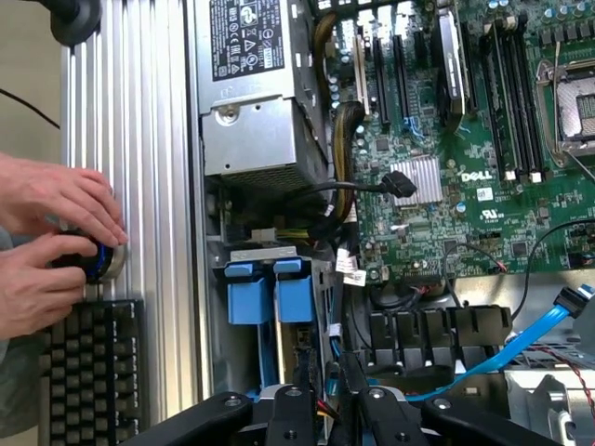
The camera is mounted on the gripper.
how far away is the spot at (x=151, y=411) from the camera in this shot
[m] The camera is 0.406 meters from the spot at (x=151, y=411).
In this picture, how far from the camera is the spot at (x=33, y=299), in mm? 336 millimeters.
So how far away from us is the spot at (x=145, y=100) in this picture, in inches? The depth is 18.1 inches.
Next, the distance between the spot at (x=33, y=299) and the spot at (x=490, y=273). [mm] Roughly 421 millimeters in a straight line.
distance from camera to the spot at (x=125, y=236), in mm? Its depth is about 430 millimeters.
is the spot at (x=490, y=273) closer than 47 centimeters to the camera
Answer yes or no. yes
